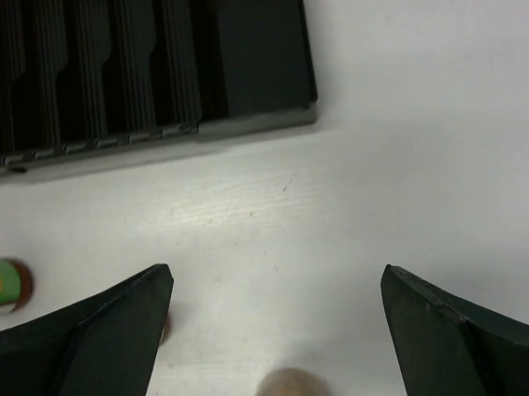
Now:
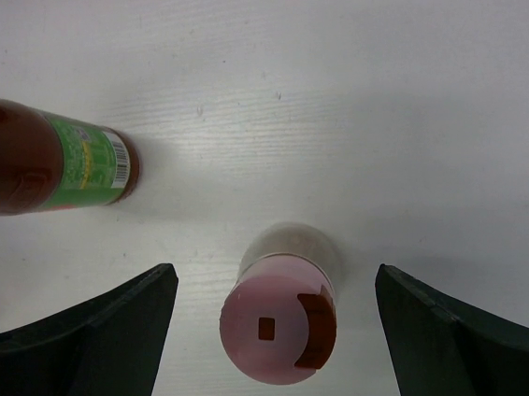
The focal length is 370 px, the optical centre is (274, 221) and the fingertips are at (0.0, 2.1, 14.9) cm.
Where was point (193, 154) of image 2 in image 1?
[211, 313]
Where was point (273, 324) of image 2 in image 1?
out of view
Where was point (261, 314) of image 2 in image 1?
out of view
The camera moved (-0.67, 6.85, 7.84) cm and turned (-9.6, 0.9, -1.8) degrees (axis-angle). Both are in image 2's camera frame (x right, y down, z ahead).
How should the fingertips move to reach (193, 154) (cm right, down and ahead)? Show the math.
Match in image 1: (211, 313)
Lens distortion: small
Corrected for the turn = (211, 313) rotated by (9.6, -0.9, 1.8) degrees = (205, 247)
Parallax in y = 247 - 154 = 93 px
Pixels from centre = 247 - 221 = 26 px
Depth = (focal length · move down - pixels from centre · move ahead) / parallax = (370 · 6.85 - 26 · 7.84) / 93 = (2534.5 - 203.84) / 93 = 2330.66 / 93 = 25.1 cm
Right of the camera = (x - centre x) · depth / focal length = (193 - 274) · 25.1 / 370 = -5.5 cm
Down from the camera = (y - centre y) · depth / focal length = (154 - 221) · 25.1 / 370 = -4.5 cm
Offset = (right, down, depth) - fingertips = (-5.5, -4.5, 25.1) - (0.0, 2.1, 14.9) = (-5.5, -6.6, 10.2) cm
Is that point where the fingertips would close? no
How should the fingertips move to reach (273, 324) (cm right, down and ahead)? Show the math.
Match in image 1: out of view, so can't triangulate
Depth ≈ 14.1 cm
Right of the camera = (x - centre x) · depth / focal length = (273 - 274) · 14.1 / 370 = 0.0 cm
Down from the camera = (y - centre y) · depth / focal length = (324 - 221) · 14.1 / 370 = 3.9 cm
Offset = (right, down, depth) - fingertips = (0.0, 3.9, 14.1) - (0.0, 2.1, 14.9) = (0.0, 1.8, -0.8) cm
Is that point where the fingertips would close? yes
